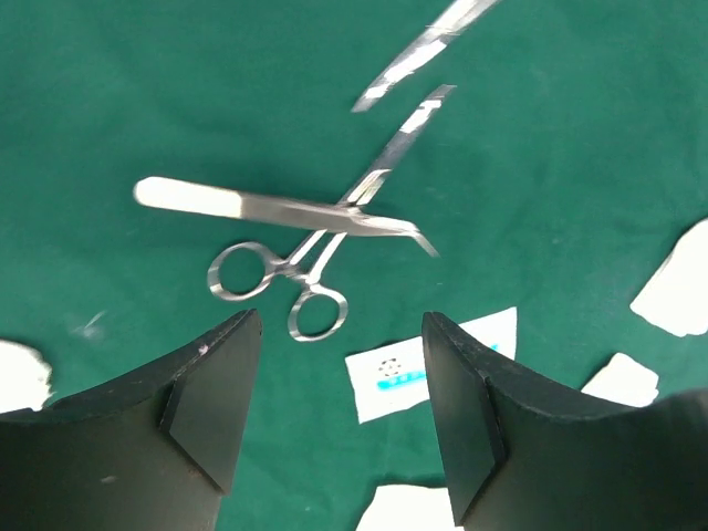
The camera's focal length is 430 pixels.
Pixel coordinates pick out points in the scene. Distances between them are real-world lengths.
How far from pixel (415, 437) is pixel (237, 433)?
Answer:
0.156 m
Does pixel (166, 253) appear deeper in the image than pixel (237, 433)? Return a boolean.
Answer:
true
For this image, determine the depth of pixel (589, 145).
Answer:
0.197 m
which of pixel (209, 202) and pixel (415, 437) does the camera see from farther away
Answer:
pixel (415, 437)
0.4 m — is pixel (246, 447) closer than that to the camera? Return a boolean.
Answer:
true
